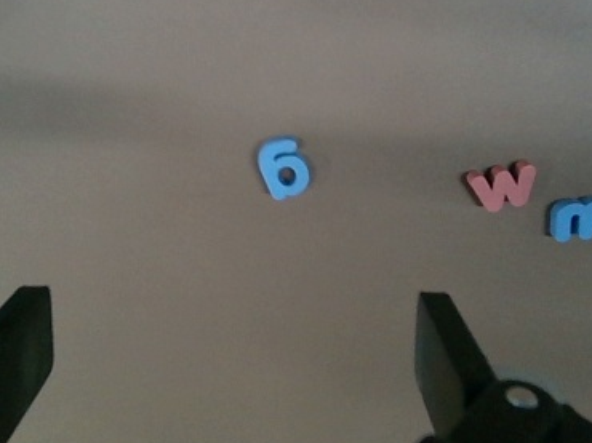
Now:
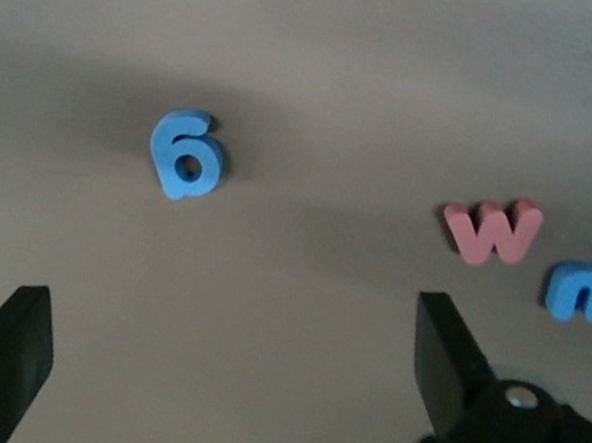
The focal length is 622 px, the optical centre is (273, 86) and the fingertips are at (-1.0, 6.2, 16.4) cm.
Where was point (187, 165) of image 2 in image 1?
[285, 174]
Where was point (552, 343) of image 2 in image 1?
[557, 260]
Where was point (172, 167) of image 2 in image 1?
[275, 177]
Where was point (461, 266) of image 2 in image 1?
[485, 214]
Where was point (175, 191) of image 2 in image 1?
[279, 193]
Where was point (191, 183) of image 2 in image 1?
[289, 186]
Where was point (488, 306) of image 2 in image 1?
[509, 241]
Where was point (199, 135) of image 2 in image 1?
[292, 152]
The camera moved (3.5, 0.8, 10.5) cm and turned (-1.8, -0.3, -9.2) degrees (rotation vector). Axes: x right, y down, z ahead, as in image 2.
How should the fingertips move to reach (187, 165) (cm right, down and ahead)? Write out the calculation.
Same point in image 1: (285, 174)
Lens distortion: small
With the camera's turn undone = (285, 174) rotated by (1.8, 0.3, 9.2) degrees = (276, 155)
Shift in x = 276 − 187 = 89 px
Pixels from centre = 276 − 273 = 3 px
Depth = (focal length × move right − pixels from centre × move ahead) / shift = (622 × 3.5 − 3 × 10.5) / 89 = (2177 − 31.5) / 89 = 2145.5 / 89 = 24.1 cm
Right of the camera = (x − centre x) × depth / focal length = (187 − 273) × 24.1 / 622 = -3.3 cm
Down from the camera = (y − centre y) × depth / focal length = (165 − 86) × 24.1 / 622 = 3.1 cm
From the fingertips = (right, down, depth) − fingertips = (-3.3, 3.1, 24.1) − (-1.0, 6.2, 16.4) = (-2.3, -3.1, 7.7) cm
Between the fingers? no
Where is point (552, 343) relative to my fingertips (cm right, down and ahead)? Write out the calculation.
Same point in image 1: (557, 260)
Lens distortion: small
With the camera's turn undone = (557, 260) rotated by (1.8, 0.3, 9.2) degrees = (529, 283)
Shift in y = 283 − 343 = -60 px
Pixels from centre = 283 − 86 = 197 px
Depth = (focal length × move down − pixels from centre × move ahead) / shift = (622 × 0.8 − 197 × 10.5) / (-60) = (497.6 − 2068.5) / (-60) = -1570.9 / (-60) = 26.2 cm
Right of the camera ≈ 11.9 cm
Down from the camera ≈ 10.9 cm
From the fingertips = (right, down, depth) − fingertips = (11.9, 10.9, 26.2) − (-1.0, 6.2, 16.4) = (12.9, 4.7, 9.8) cm
Between the fingers? no
